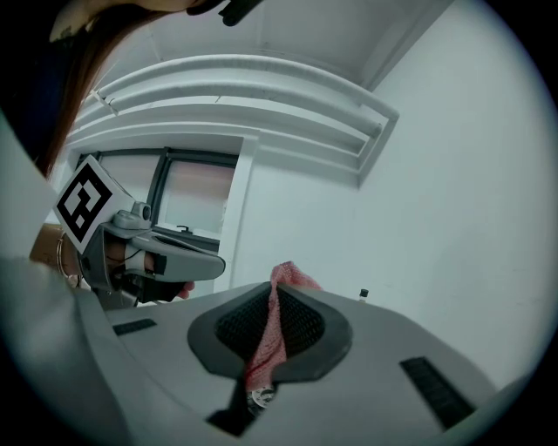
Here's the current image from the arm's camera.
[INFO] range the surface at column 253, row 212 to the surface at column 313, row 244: 0.516 metres.
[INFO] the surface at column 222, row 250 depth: 0.866 metres.
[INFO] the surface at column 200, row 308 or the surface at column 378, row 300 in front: The surface at column 200, row 308.
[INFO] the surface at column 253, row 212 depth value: 0.953 metres.
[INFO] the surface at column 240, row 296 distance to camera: 0.083 metres.
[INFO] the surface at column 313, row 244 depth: 0.985 metres.
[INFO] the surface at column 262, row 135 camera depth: 1.011 metres.
